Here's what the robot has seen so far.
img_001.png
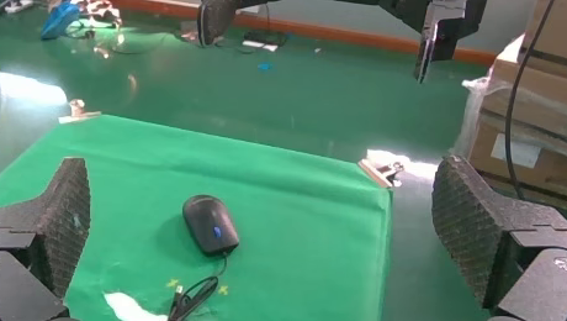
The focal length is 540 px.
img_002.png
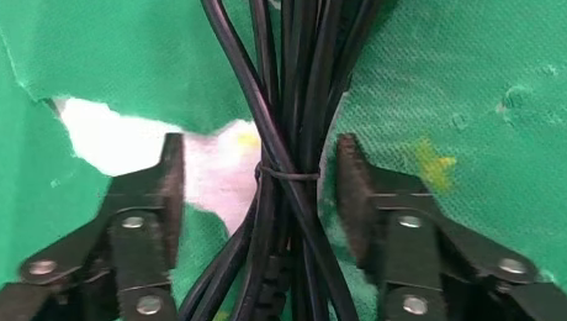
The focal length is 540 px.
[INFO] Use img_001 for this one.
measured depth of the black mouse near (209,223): 0.71 m
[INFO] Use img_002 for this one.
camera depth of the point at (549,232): 0.18 m
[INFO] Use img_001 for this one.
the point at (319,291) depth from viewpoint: 0.68 m
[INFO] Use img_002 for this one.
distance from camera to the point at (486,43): 0.18 m
